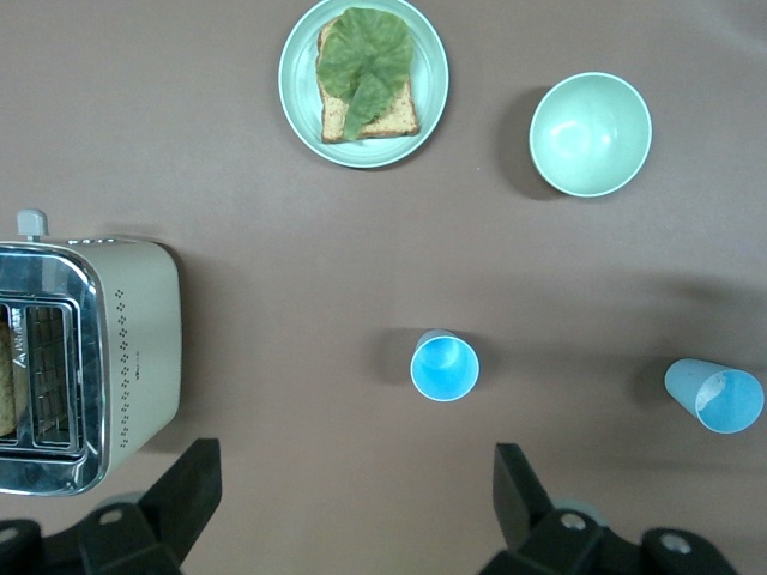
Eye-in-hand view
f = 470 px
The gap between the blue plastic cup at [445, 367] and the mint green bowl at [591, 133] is 20.9 cm.
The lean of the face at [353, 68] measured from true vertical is 84 degrees.
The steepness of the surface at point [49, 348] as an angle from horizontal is 64 degrees.
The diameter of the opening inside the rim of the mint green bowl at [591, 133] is 12.0 cm.
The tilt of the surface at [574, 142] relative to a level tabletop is 1 degree.
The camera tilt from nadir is 8 degrees.
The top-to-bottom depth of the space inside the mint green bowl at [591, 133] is 4.1 cm.
